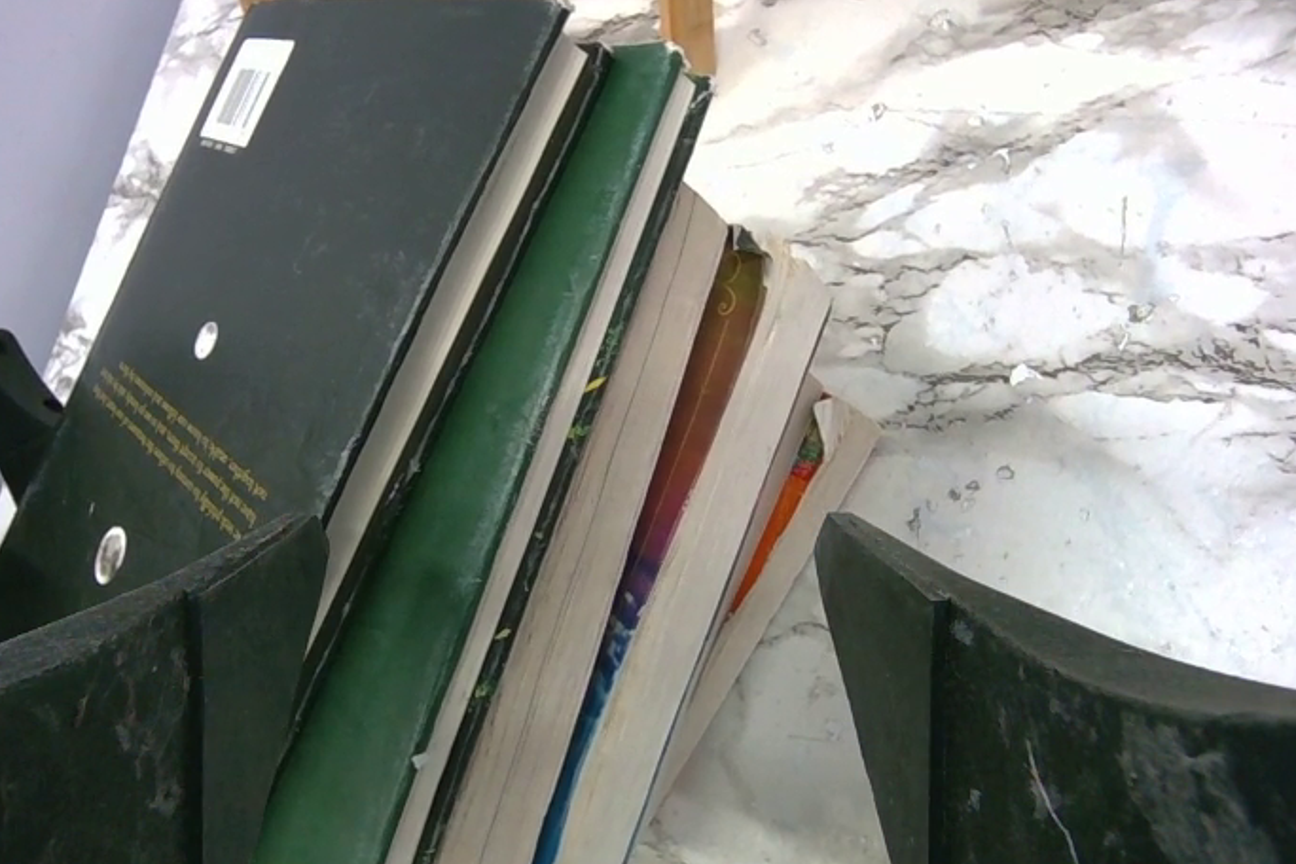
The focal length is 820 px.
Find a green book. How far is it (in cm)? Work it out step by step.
Location: (359, 774)
Endpoints: (433, 449), (557, 500)
Apparent span = sqrt((557 - 433)**2 + (500 - 449)**2) = 134 px
True span ~ 2.7 cm
Distance from the camera = focal length * true span / apparent span = 820 * 2.7 / 134 = 16.5 cm
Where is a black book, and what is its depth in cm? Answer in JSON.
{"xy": [387, 118], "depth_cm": 17.9}
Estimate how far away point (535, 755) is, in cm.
18.1
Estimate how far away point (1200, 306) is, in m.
0.276
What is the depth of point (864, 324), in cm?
33.5
